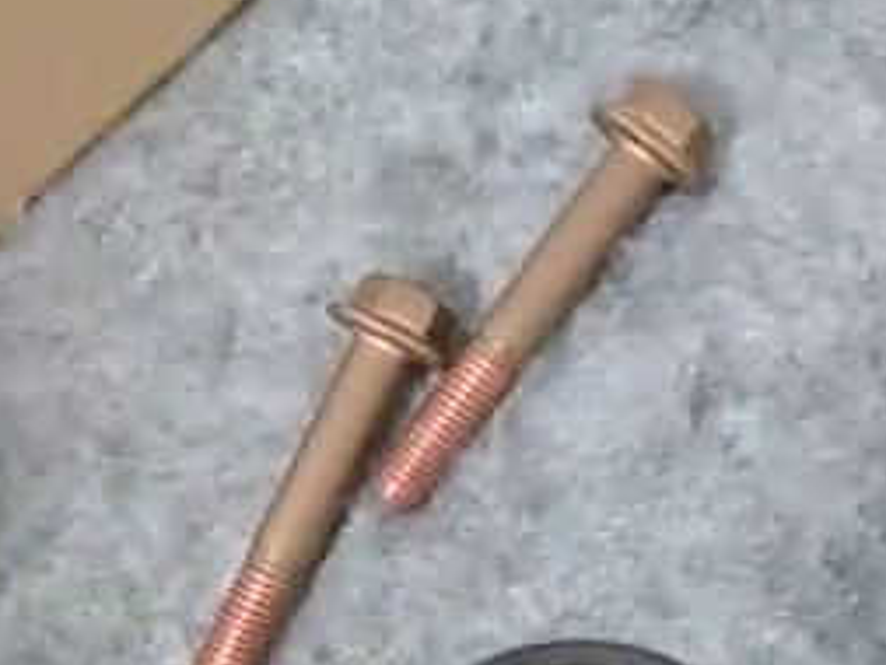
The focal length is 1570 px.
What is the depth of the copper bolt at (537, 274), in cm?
23.7
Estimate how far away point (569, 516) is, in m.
0.237
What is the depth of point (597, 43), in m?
0.260
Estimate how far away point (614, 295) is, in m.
0.245
